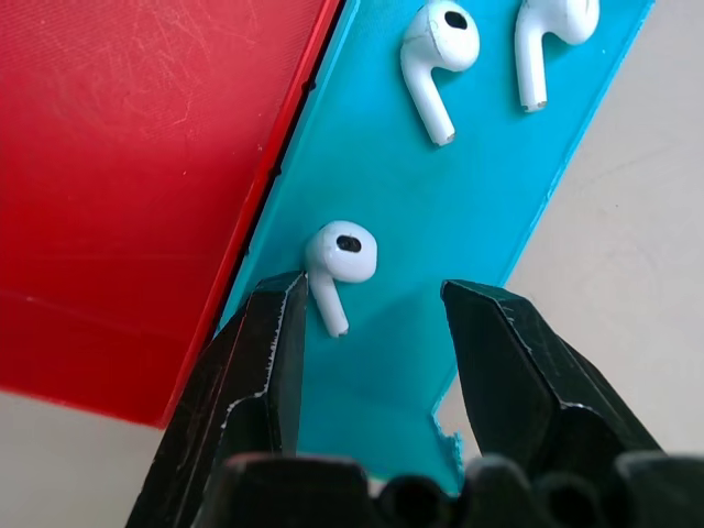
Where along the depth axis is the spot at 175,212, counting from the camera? About 9.9 centimetres.
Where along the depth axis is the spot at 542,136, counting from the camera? About 11.0 centimetres.
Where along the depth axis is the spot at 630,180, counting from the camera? About 12.2 centimetres.
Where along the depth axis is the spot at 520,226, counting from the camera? About 11.5 centimetres.
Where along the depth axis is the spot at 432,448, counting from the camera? About 11.1 centimetres.
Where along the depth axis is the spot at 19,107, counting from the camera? About 9.1 centimetres.
